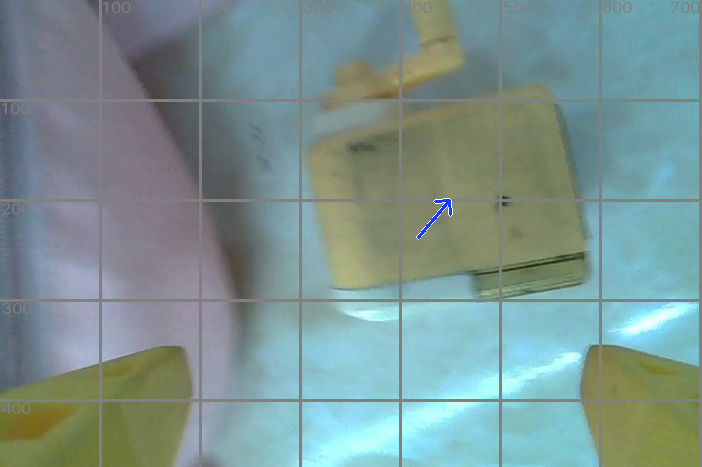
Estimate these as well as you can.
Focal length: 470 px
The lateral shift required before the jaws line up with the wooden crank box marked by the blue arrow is 19 millimetres to the right.
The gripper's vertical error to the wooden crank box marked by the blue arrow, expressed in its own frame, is 10 millimetres up.
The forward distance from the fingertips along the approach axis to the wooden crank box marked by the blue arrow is 54 millimetres.
